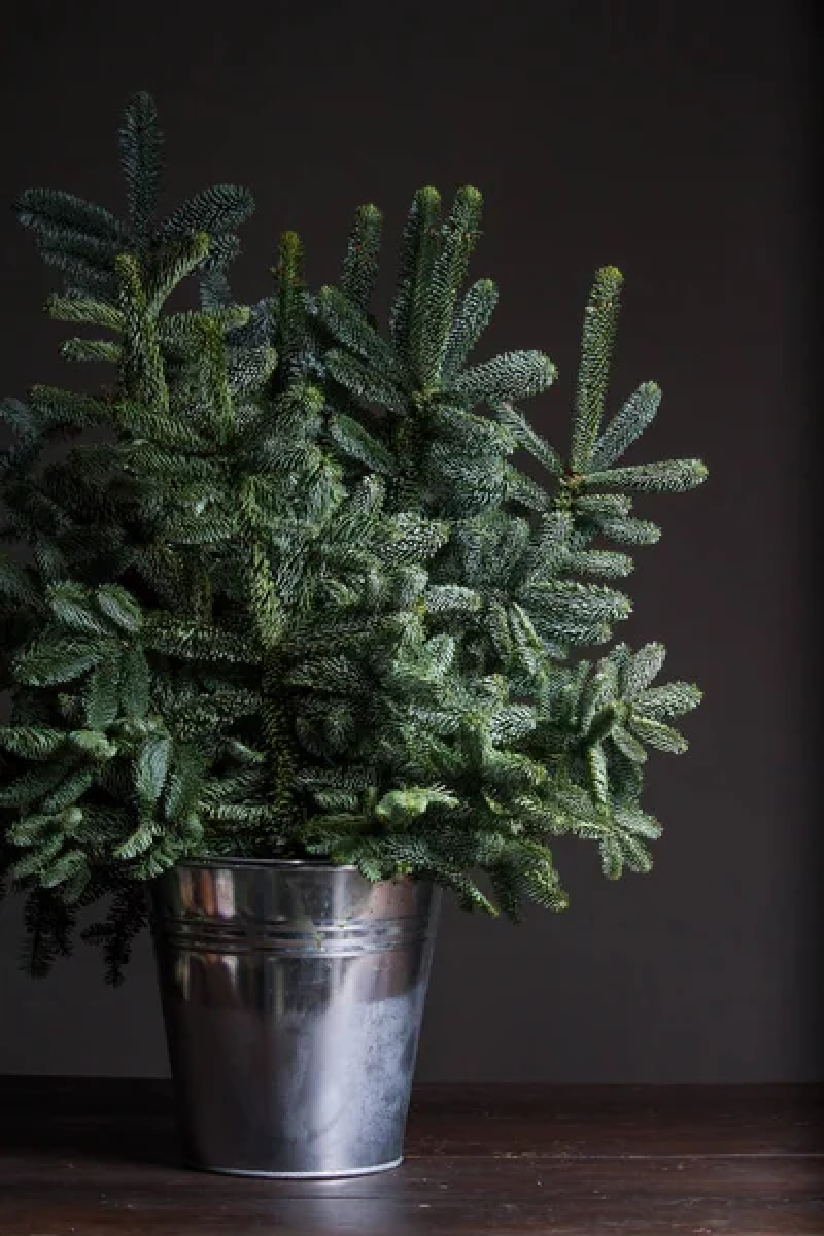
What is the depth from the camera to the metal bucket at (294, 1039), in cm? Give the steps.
Edge pixels: (294, 862), (294, 1177)
True size parallel to the image plane ≈ 24.9 cm
Size in the image = 1177 - 862 = 315 px
Focal length ≈ 3410 px
Depth = focal length * true size / size in the image = 3410 * 24.9 / 315 = 269.6 cm
